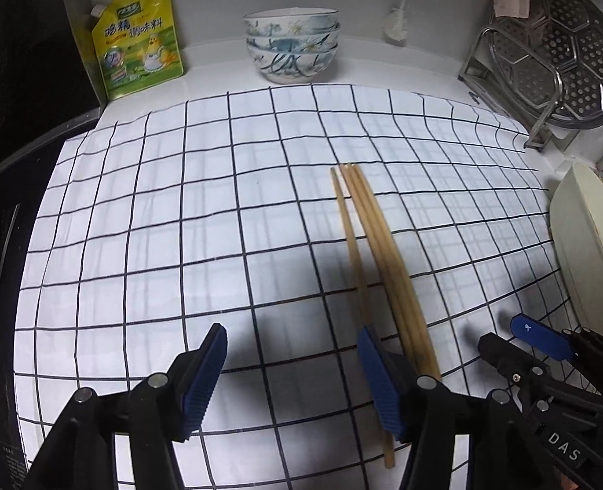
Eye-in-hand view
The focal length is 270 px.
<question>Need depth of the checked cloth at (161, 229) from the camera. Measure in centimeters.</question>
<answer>19.0 cm</answer>
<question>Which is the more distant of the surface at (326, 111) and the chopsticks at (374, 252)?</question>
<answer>the surface at (326, 111)</answer>
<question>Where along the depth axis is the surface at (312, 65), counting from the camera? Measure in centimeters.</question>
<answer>26.9 cm</answer>
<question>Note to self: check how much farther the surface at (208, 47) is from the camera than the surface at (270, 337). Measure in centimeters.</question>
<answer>15.1 cm</answer>
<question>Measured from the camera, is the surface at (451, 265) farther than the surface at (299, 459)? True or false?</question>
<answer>true</answer>
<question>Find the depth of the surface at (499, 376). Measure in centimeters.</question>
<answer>15.5 cm</answer>
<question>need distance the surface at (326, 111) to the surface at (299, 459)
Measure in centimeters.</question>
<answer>31.1 cm</answer>
